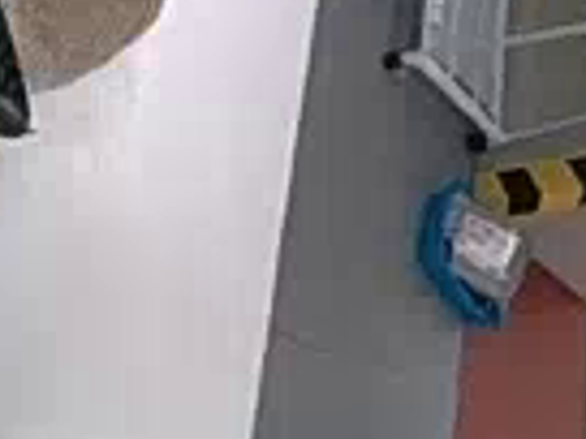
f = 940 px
[INFO] point (575, 75) depth from viewpoint: 2.24 meters
[INFO] point (342, 363) depth from viewpoint: 1.78 meters
[INFO] point (450, 432) depth from viewpoint: 2.06 meters
[INFO] point (10, 290) depth from viewpoint: 0.30 meters
[INFO] point (411, 19) depth from viewpoint: 2.18 meters
